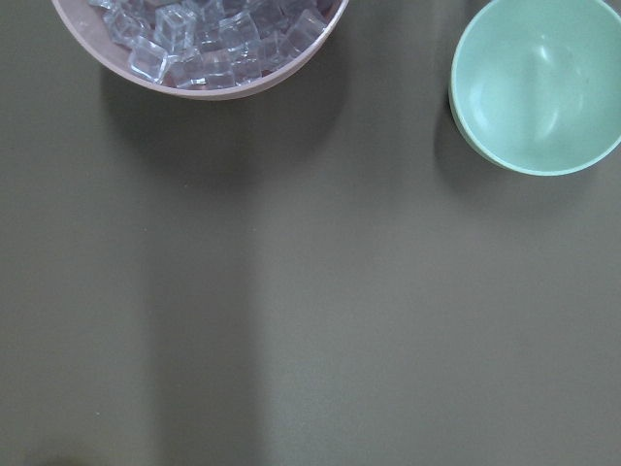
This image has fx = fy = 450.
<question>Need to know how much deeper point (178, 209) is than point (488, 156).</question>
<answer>5.4cm.</answer>
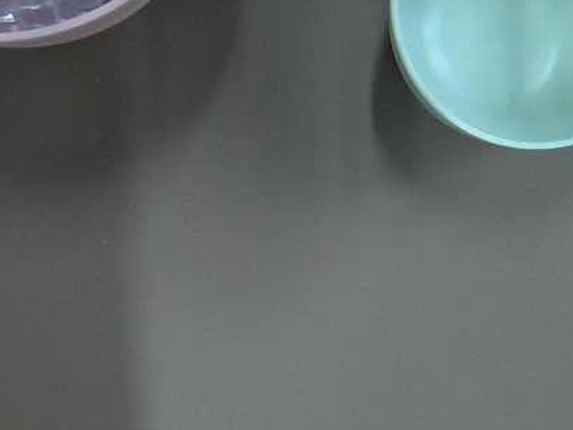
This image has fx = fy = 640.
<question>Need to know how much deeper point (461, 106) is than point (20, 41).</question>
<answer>9.3cm.</answer>
